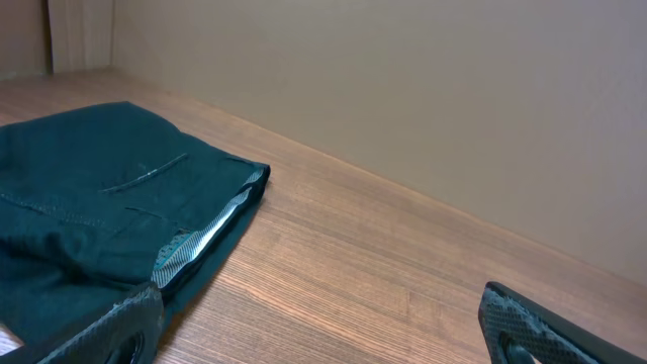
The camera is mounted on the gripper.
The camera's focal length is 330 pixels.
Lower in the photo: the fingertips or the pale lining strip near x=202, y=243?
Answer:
The fingertips
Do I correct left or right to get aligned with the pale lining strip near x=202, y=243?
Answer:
Left
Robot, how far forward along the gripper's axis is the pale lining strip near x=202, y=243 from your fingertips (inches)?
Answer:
Roughly 7.2 inches
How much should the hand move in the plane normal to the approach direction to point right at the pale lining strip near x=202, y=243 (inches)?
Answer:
4.5 inches left; 4.5 inches down
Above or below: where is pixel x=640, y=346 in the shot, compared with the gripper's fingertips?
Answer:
Below
